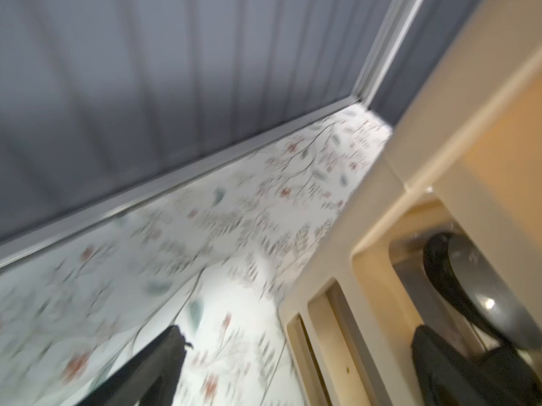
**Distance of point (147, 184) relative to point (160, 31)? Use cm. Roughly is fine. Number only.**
16

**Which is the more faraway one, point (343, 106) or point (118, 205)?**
point (343, 106)

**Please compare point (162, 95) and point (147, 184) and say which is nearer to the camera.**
point (162, 95)

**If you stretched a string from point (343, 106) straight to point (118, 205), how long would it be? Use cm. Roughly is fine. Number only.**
44

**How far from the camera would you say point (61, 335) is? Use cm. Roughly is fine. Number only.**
22

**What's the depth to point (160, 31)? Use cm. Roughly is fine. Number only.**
21

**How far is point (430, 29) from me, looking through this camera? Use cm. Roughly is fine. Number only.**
41

